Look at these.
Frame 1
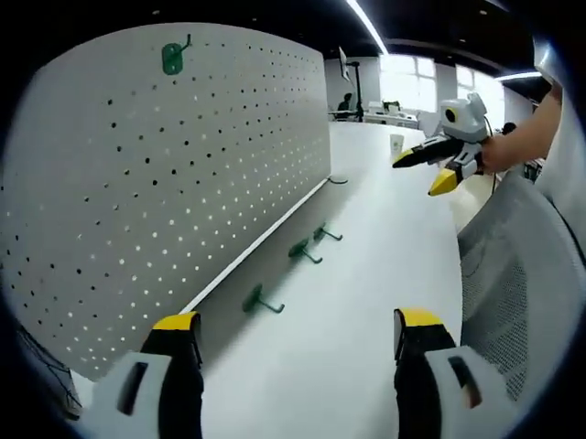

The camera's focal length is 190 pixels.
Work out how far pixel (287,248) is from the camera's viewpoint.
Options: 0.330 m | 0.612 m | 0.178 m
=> 0.330 m
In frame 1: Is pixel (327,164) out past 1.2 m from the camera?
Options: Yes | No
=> No
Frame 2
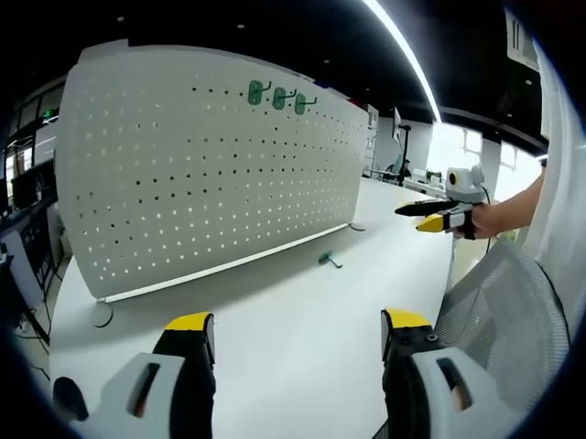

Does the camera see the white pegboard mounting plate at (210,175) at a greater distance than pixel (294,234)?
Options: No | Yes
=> No
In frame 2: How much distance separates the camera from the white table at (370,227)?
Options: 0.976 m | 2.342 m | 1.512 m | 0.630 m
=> 0.630 m
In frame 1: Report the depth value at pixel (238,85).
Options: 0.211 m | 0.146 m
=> 0.211 m
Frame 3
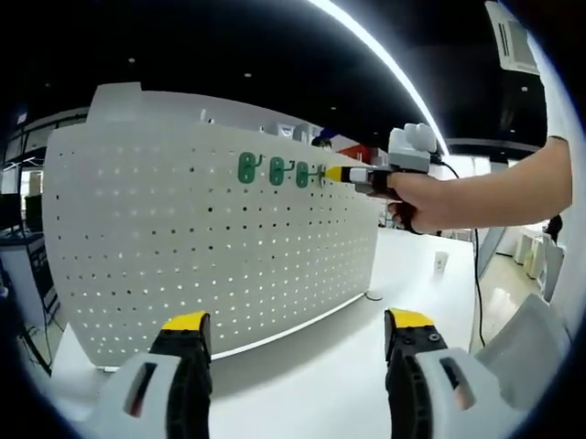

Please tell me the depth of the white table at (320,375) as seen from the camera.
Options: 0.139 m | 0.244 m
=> 0.244 m
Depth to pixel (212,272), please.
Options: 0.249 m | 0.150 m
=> 0.249 m
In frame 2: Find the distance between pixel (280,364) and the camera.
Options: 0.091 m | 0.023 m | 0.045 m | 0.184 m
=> 0.184 m
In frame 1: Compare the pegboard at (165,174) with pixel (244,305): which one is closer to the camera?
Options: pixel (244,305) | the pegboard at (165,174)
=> the pegboard at (165,174)
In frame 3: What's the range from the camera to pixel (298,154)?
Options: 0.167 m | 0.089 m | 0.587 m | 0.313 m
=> 0.313 m
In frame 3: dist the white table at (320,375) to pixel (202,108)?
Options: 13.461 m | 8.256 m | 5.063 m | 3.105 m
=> 3.105 m
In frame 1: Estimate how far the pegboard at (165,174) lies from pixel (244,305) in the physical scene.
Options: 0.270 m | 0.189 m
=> 0.189 m
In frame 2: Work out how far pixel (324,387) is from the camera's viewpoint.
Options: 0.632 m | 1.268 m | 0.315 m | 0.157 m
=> 0.157 m
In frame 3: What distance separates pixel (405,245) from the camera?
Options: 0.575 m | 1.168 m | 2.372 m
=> 1.168 m
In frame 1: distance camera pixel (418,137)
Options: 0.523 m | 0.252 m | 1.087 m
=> 1.087 m
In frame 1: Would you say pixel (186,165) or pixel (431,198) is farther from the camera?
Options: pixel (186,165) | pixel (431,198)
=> pixel (431,198)
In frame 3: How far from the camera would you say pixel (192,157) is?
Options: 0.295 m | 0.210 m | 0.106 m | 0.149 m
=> 0.210 m
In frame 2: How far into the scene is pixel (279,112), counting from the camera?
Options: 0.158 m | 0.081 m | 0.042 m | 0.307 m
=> 0.307 m
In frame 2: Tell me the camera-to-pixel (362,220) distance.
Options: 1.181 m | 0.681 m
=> 0.681 m
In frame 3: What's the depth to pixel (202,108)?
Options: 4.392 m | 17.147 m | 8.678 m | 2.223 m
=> 2.223 m
